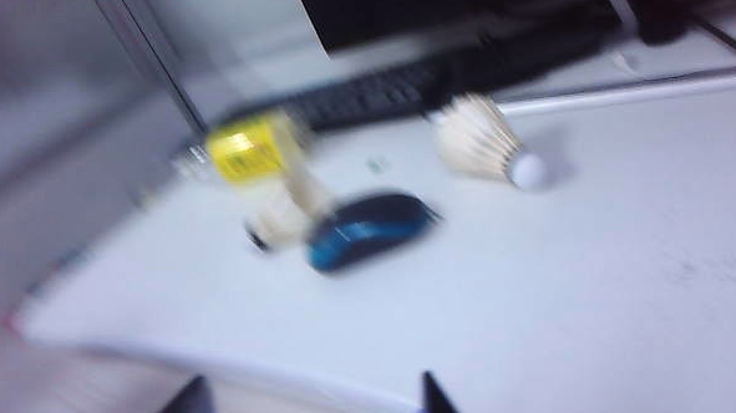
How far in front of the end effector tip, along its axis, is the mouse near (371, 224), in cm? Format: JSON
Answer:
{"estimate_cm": 25.5}
